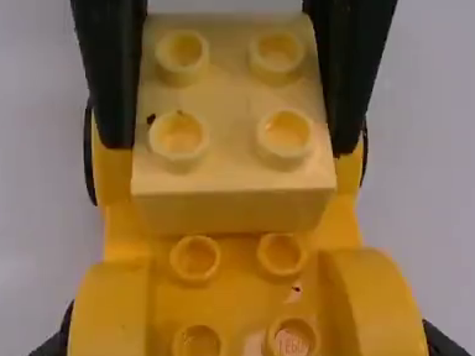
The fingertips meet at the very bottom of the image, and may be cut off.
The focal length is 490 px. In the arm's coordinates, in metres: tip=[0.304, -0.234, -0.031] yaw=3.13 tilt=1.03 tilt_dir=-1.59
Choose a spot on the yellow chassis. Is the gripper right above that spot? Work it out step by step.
Yellow chassis: pixel (239, 298)
Spot straight below the gripper: (246, 347)
Gap right in the image ≈ -0.002 m
Gap up in the image ≈ 0.004 m
Image right, in the arm's axes = (cos(yaw), sin(yaw)) = (cos(3.13), sin(3.13)) = (-1.000, 0.012)
Image up, in the arm's axes = (-sin(yaw), cos(yaw)) = (-0.012, -1.000)
Move = gap right · image right + gap up · image up = -0.002 · (-1.000, 0.012) + 0.004 · (-0.012, -1.000) = (0.002, -0.004) m
New position = tip + move = (0.304, -0.234) + (0.002, -0.004) = (0.306, -0.238) m
Distance to move = √(0.002² + (-0.004)²) = 0.004 m
Lined up (within 0.02 m)? 0.004 < 0.02, so yes
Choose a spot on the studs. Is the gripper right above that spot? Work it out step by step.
Studs: pixel (197, 258)
Spot straight below the gripper: (246, 347)
Gap right in the image ≈ -0.009 m
Gap up in the image ≈ 0.011 m
Image right, in the arm's axes = (cos(yaw), sin(yaw)) = (cos(3.13), sin(3.13)) = (-1.000, 0.012)
Image up, in the arm's axes = (-sin(yaw), cos(yaw)) = (-0.012, -1.000)
Move = gap right · image right + gap up · image up = -0.009 · (-1.000, 0.012) + 0.011 · (-0.012, -1.000) = (0.009, -0.011) m
New position = tip + move = (0.304, -0.234) + (0.009, -0.011) = (0.313, -0.245) m
Distance to move = √(0.009² + (-0.011)²) = 0.014 m
Lined up (within 0.02 m)? 0.014 < 0.02, so yes
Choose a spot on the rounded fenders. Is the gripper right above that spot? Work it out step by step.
Rounded fenders: pixel (376, 355)
Spot straight below the gripper: (246, 347)
Gap right in the image ≈ 0.018 m
Gap up in the image ≈ -0.008 m
Image right, in the arm's axes = (cos(yaw), sin(yaw)) = (cos(3.13), sin(3.13)) = (-1.000, 0.012)
Image up, in the arm's axes = (-sin(yaw), cos(yaw)) = (-0.012, -1.000)
Move = gap right · image right + gap up · image up = 0.018 · (-1.000, 0.012) + (-0.008) · (-0.012, -1.000) = (-0.018, 0.008) m
New position = tip + move = (0.304, -0.234) + (-0.018, 0.008) = (0.286, -0.226) m
Distance to move = √((-0.018)² + 0.008²) = 0.01970 m
Lined up (within 0.02 m)? 0.01970 < 0.02, so yes
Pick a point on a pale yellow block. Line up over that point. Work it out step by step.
Pale yellow block: pixel (233, 100)
Spot straight below the gripper: (246, 347)
Gap right in the image ≈ -0.003 m
Gap up in the image ≈ 0.031 m
Image right, in the arm's axes = (cos(yaw), sin(yaw)) = (cos(3.13), sin(3.13)) = (-1.000, 0.012)
Image up, in the arm's axes = (-sin(yaw), cos(yaw)) = (-0.012, -1.000)
Move = gap right · image right + gap up · image up = -0.003 · (-1.000, 0.012) + 0.031 · (-0.012, -1.000) = (0.003, -0.031) m
New position = tip + move = (0.304, -0.234) + (0.003, -0.031) = (0.307, -0.265) m
Distance to move = √(0.003² + (-0.031)²) = 0.031 m
Lined up to begin with (within 0.02 m)? 0.031 ≥ 0.02, so no
